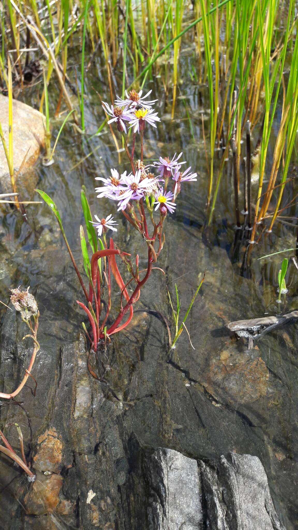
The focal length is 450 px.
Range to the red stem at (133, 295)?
I'd estimate 49.1 centimetres.
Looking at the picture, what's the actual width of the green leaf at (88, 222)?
Something like 0.8 centimetres.
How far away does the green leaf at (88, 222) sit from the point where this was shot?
Approximately 48.6 centimetres.
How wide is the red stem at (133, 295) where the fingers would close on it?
Maybe 0.5 centimetres.
